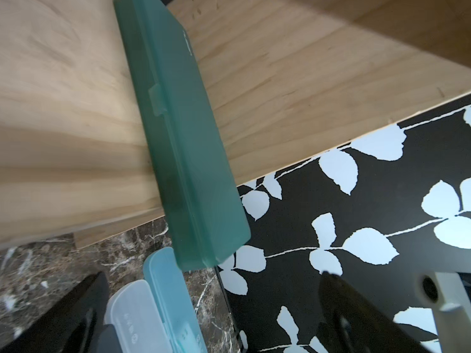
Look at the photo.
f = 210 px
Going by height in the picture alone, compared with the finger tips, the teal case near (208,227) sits higher.
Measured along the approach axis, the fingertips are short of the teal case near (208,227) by 0.03 m.
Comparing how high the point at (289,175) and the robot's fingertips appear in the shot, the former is higher.
